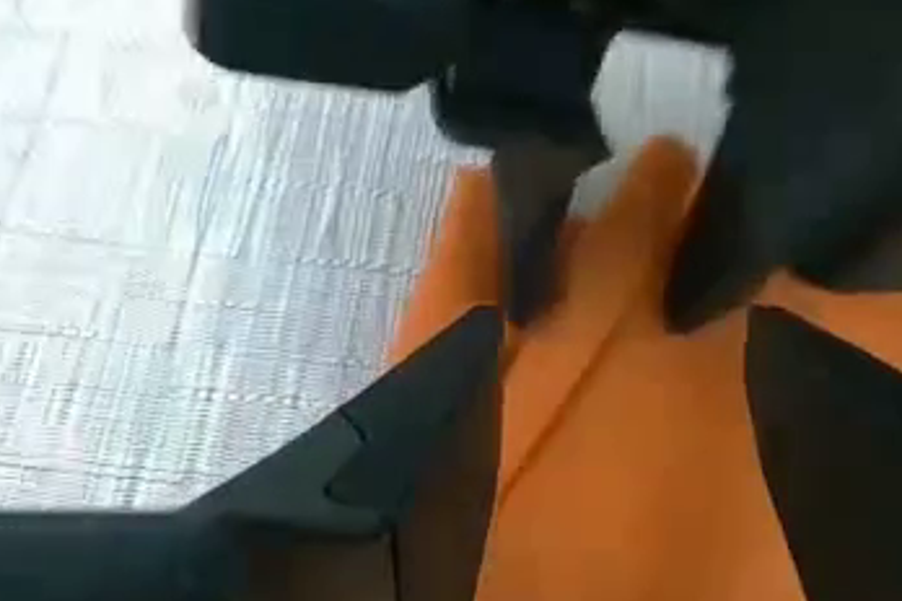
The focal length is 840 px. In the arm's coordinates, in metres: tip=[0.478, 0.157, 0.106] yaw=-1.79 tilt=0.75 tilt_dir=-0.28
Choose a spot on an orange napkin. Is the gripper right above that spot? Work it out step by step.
Orange napkin: at (638, 563)
Spot straight below the gripper: (561, 424)
Error right in the picture: about 0.018 m
Error up in the picture: about -0.030 m
Picture right, in the arm's axes = (cos(yaw), sin(yaw)) = (cos(-1.79), sin(-1.79)) = (-0.217, -0.976)
Picture up, in the arm's axes = (-sin(yaw), cos(yaw)) = (0.976, -0.217)
Move = error right * picture right + error up * picture up = 0.018 * (-0.217, -0.976) + (-0.030) * (0.976, -0.217) = (-0.033, -0.011) m
Goal = tip + move = (0.478, 0.157) + (-0.033, -0.011) = (0.445, 0.146) m
Length of the move = sqrt((-0.033)^2 + (-0.011)^2) = 0.035 m
Lined up (within 0.02 m)? 0.035 >= 0.02, so no
